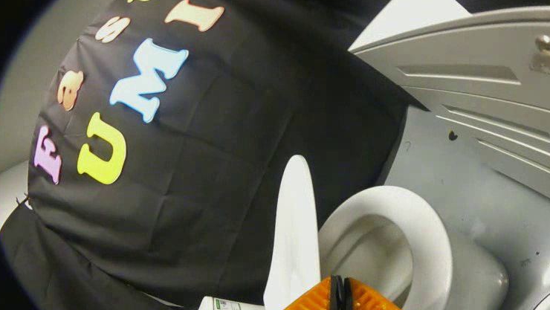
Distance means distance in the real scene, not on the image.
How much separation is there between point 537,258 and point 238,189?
40.43 inches

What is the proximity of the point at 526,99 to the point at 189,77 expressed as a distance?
1.041 metres

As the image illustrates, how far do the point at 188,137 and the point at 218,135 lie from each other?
12.9 centimetres

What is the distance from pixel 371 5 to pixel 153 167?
111.2 centimetres

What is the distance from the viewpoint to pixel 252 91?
3.152ft

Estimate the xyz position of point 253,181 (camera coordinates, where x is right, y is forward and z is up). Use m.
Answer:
(-0.088, 0.978, -0.117)

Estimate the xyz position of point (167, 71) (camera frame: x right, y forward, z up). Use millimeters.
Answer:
(-485, 921, 404)

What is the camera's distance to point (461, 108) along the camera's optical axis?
0.287m

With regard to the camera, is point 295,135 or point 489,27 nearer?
point 489,27

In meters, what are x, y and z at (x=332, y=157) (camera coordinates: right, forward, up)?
(0.243, 1.012, -0.010)

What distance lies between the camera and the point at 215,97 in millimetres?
947

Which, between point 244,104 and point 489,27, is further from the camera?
point 244,104

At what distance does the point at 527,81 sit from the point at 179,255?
120.3 cm

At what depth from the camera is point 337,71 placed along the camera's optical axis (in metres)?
1.006

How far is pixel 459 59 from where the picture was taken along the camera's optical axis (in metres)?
0.167

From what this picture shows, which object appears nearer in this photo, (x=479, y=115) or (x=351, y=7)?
(x=479, y=115)

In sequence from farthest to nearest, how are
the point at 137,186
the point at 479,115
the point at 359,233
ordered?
the point at 137,186
the point at 359,233
the point at 479,115

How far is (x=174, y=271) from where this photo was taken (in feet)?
3.087

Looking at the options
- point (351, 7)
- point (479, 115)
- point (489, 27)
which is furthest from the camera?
point (351, 7)

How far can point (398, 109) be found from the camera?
1.071 m

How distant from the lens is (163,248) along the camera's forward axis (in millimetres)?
944

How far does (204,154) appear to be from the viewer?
955 mm

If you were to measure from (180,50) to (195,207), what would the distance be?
75.9cm
